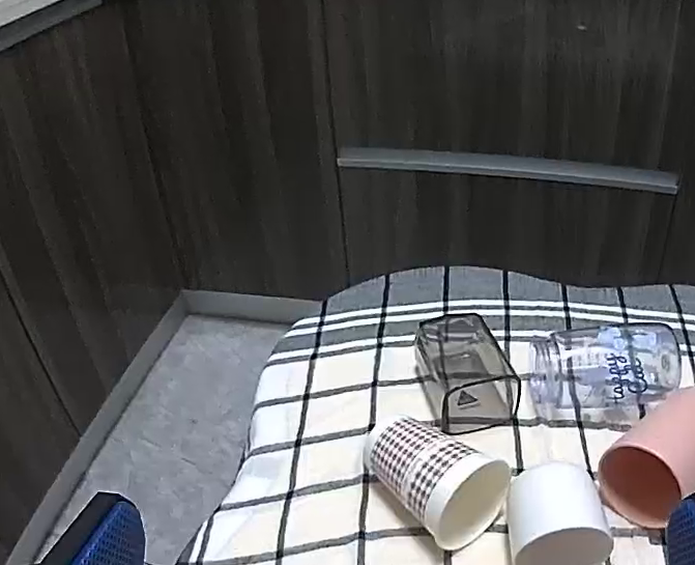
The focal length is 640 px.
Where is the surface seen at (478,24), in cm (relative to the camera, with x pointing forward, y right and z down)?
(90.1, 19.1, -39.5)

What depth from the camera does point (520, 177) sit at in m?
1.03

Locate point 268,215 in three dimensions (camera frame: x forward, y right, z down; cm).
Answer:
(122.0, -15.2, -13.0)

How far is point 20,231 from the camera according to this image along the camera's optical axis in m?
0.88

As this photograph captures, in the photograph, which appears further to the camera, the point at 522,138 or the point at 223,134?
the point at 223,134

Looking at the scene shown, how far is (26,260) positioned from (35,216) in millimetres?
70

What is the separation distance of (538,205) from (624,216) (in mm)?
152

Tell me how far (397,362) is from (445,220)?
0.58 m

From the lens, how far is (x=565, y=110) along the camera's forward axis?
3.104 ft

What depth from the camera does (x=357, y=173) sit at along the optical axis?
3.663ft

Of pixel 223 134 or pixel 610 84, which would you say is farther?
pixel 223 134

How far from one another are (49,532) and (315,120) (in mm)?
853

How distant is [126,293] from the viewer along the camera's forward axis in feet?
3.90

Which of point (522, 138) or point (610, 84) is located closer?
point (610, 84)

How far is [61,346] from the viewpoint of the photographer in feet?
3.27

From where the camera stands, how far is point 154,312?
1.29 m

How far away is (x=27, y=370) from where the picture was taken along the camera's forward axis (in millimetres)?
913

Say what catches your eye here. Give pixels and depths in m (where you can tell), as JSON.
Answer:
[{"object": "patterned paper cup", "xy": [436, 482], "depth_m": 0.398}, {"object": "clear printed glass", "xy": [605, 373]}, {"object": "smoky square glass", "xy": [467, 371]}, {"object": "white cup", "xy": [558, 521], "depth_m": 0.359}, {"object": "pink cup", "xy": [664, 451], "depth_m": 0.383}]
